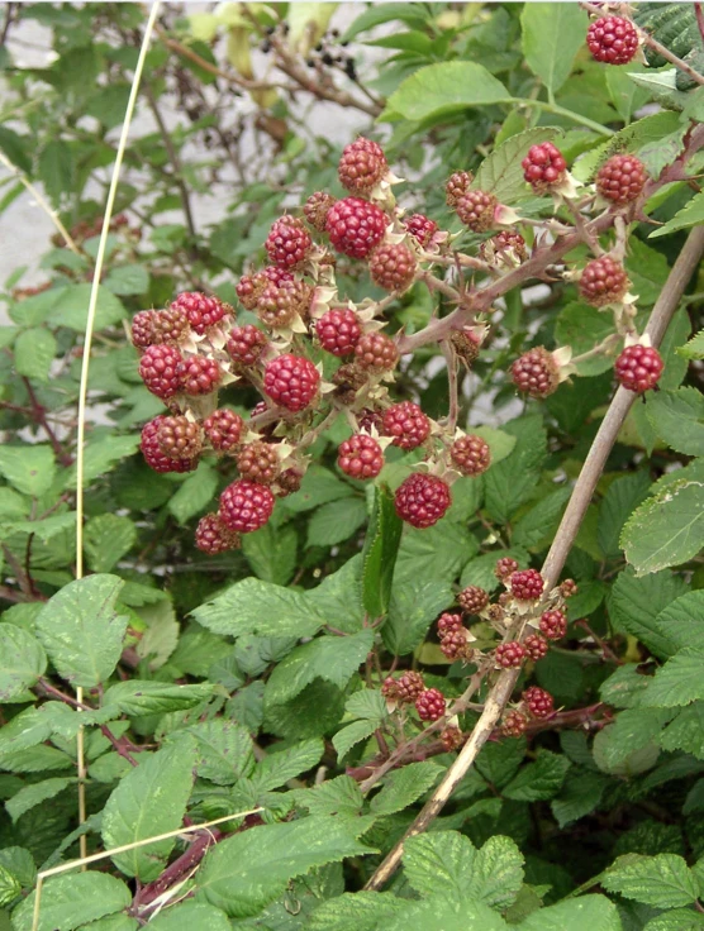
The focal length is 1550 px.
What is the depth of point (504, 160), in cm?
47.0
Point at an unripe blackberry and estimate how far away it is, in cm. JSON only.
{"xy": [362, 166], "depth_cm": 43.2}
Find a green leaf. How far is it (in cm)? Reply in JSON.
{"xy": [270, 862], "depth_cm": 40.7}
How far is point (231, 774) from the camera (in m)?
0.475
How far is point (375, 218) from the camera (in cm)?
43.0
